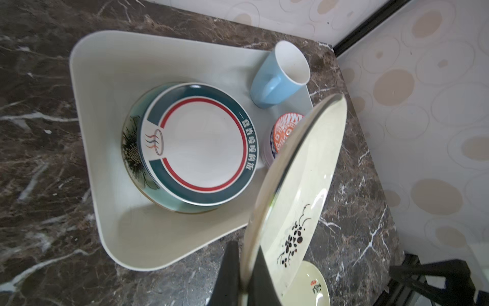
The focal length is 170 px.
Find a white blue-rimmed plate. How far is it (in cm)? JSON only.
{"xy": [197, 143], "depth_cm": 27.8}
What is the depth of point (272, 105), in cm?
35.9
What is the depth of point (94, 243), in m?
0.210
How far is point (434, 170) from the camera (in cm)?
50.9
